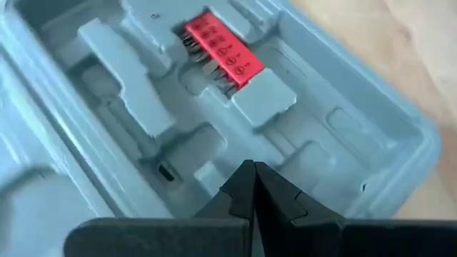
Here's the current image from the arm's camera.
What distance is the red bit holder from the camera at?
5 in
check: width of the red bit holder < 0.3 in?
No
